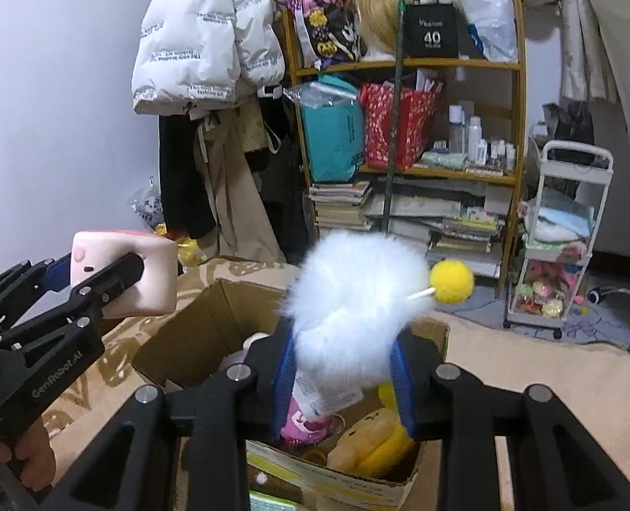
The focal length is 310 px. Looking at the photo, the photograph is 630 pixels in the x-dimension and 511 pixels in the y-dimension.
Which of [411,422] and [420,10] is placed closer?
[411,422]

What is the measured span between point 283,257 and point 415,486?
1.01 m

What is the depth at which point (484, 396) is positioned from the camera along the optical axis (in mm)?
63

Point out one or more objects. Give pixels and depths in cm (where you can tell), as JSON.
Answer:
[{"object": "beige patterned blanket", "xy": [598, 403]}, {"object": "yellow pompom", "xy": [452, 282], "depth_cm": 9.6}, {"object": "yellow plush", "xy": [369, 441], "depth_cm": 18.8}, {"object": "green packet", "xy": [272, 510]}, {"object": "pink toy", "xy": [302, 423]}, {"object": "fluffy white plush", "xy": [359, 282], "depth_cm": 9.6}]

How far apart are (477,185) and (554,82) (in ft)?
1.59

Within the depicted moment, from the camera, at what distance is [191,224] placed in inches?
41.54

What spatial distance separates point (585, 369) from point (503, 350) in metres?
0.12

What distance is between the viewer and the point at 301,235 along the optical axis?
122.6 cm

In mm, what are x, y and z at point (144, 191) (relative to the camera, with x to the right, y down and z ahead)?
(-668, -234, 1075)

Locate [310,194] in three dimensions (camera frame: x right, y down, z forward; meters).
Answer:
(-0.015, -0.202, 1.035)

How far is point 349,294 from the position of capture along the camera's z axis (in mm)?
95

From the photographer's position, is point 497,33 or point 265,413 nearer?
point 265,413

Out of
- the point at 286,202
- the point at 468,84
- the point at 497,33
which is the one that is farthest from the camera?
the point at 286,202

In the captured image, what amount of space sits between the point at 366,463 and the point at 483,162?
895 mm

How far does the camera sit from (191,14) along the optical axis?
0.58 meters

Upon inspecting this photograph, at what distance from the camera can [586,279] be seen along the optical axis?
850mm

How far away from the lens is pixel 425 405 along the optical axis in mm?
69

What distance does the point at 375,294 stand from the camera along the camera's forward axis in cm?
9.3
